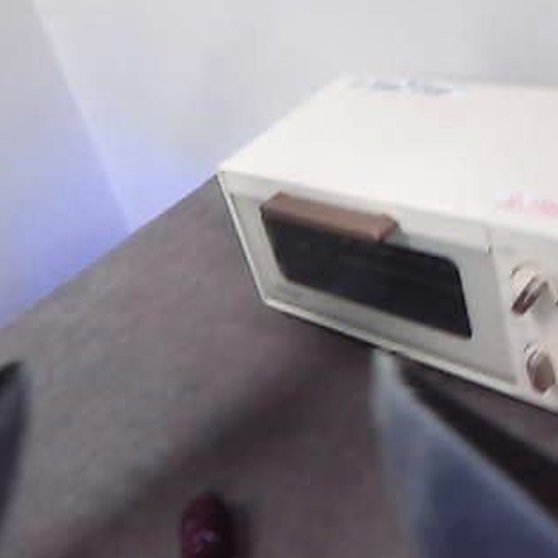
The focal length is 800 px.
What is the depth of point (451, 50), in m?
0.921
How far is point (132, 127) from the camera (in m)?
1.537
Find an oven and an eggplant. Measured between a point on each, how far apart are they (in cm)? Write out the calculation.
Oven: at (462, 246), depth ~ 59.9 cm
Eggplant: at (202, 526), depth ~ 63.6 cm
Gap in the image plane ~ 29.5 cm
Depth gap = 63.6 - 59.9 = 3.7 cm
Distance = sqrt(gap in the image plane**2 + depth gap**2) = sqrt(29.5**2 + 3.7**2) = 29.7 cm
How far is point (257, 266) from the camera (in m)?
0.850
